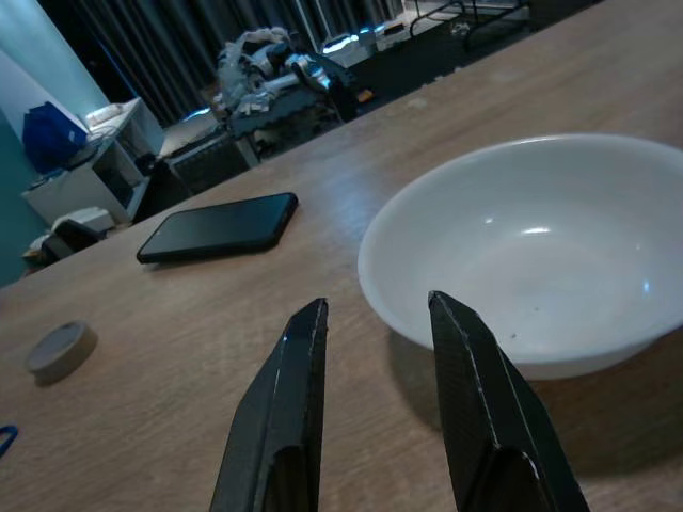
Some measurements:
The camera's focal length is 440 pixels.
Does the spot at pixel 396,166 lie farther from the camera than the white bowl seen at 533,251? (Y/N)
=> Y
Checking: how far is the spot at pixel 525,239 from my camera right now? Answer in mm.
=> I'd say 240 mm.
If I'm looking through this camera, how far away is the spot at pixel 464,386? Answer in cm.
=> Close to 8 cm.
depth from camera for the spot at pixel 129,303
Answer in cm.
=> Estimated at 38 cm.
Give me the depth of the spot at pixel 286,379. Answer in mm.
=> Around 74 mm.
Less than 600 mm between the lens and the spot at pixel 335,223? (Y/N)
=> Y
